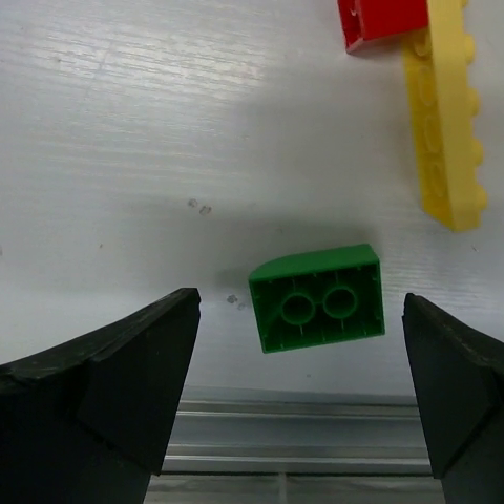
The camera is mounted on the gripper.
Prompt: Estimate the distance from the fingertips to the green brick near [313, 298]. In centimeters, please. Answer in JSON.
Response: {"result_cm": 0.7}

